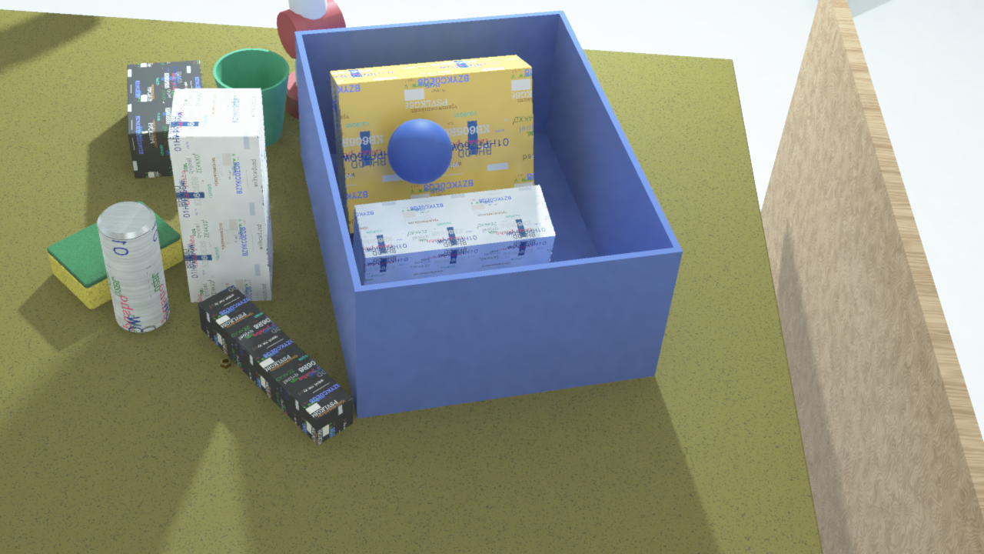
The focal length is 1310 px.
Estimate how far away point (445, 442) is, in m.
1.227
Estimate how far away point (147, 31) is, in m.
1.674
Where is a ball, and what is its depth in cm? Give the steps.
Pixel: (420, 151)
Edges: (397, 128), (442, 174)
Size in the image = √((442 − 397)² + (174 − 128)²) = 64 px
True size ≈ 6.5 cm
Distance = focal length × true size / size in the image = 1310 × 6.5 / 64 = 133.0 cm
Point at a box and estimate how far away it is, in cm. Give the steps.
Pixel: (222, 191)
Edges: (212, 89), (227, 287)
Size in the image = √((227 − 212)² + (287 − 89)²) = 199 px
True size ≈ 20.6 cm
Distance = focal length × true size / size in the image = 1310 × 20.6 / 199 = 135.6 cm
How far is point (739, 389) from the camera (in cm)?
129.8
